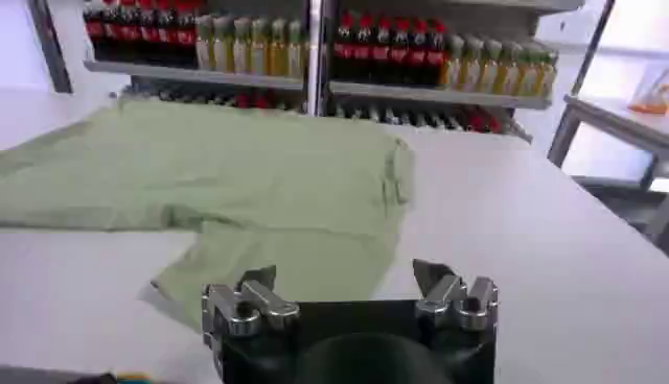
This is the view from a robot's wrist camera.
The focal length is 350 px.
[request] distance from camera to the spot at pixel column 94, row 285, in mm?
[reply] 269 mm
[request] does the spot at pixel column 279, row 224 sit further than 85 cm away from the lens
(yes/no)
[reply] No
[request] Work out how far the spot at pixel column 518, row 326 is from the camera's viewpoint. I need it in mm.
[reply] 273 mm
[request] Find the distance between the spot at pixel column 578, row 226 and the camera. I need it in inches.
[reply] 16.3 in
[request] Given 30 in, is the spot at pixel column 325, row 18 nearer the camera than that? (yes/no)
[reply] No
